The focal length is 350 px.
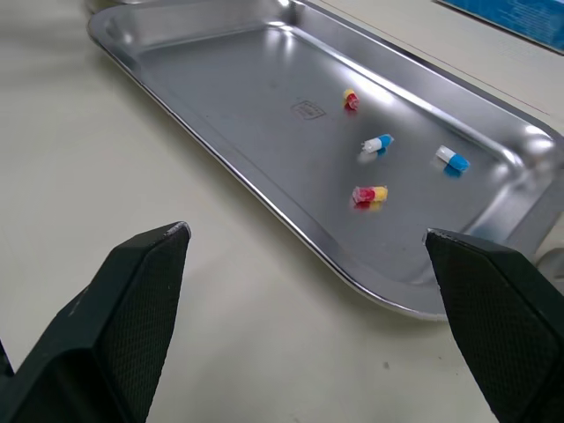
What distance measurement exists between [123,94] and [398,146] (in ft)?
0.600

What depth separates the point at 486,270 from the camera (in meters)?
0.073

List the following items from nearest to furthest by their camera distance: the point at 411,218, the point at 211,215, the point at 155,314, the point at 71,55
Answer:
the point at 155,314, the point at 211,215, the point at 411,218, the point at 71,55

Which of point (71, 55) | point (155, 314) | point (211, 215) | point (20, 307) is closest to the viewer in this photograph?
point (155, 314)

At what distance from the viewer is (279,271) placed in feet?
0.479

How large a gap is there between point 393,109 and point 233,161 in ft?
0.519

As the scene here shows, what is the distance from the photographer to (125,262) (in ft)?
0.234

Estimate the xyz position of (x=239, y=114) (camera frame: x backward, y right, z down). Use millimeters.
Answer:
(-225, -27, -66)

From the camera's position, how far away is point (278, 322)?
0.429 ft

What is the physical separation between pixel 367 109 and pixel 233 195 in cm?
13.8

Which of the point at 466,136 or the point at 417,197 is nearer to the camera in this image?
the point at 417,197

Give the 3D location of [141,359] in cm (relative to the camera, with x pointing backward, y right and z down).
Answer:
(-6.8, -2.8, 2.9)

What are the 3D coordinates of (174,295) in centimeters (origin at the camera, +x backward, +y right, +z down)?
(-9.0, -2.7, 2.1)

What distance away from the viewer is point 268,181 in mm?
156

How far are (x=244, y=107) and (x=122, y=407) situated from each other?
0.200 m

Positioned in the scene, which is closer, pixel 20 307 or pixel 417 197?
pixel 20 307

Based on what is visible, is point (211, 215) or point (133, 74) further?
point (133, 74)

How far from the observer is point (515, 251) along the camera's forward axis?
0.244 ft

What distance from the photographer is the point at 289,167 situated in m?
0.195

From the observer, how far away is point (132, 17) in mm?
264

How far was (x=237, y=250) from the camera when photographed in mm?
151

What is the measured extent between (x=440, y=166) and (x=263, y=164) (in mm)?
116
